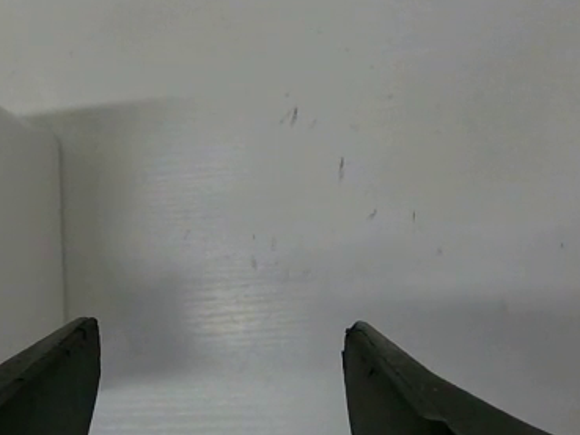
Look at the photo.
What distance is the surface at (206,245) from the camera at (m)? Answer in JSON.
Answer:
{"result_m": 0.320}
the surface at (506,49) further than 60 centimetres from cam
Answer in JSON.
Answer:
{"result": false}
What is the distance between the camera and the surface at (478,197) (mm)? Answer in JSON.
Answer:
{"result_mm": 306}
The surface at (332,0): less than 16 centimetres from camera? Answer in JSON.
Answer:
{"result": false}
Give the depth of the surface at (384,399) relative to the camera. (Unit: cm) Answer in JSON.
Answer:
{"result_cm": 10.6}
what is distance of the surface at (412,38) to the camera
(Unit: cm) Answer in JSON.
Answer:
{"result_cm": 32.0}
